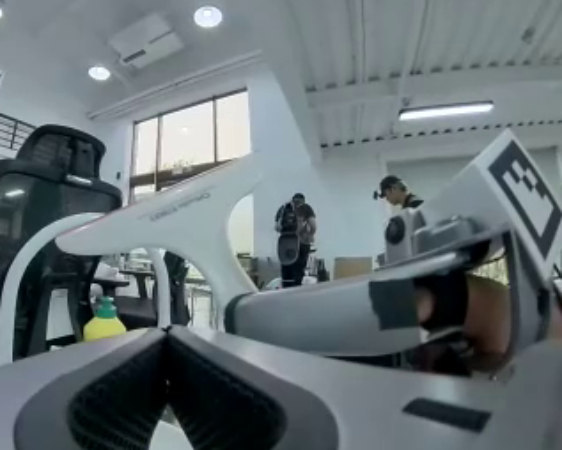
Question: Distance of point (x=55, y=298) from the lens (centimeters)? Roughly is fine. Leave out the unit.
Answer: 58

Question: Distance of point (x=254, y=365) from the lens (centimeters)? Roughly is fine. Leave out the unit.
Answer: 8

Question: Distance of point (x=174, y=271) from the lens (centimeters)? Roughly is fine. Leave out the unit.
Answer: 122

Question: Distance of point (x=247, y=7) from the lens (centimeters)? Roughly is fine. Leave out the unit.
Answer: 153

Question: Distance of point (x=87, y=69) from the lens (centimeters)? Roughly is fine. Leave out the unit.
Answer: 423

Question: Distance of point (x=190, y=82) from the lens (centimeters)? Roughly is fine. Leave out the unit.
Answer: 495

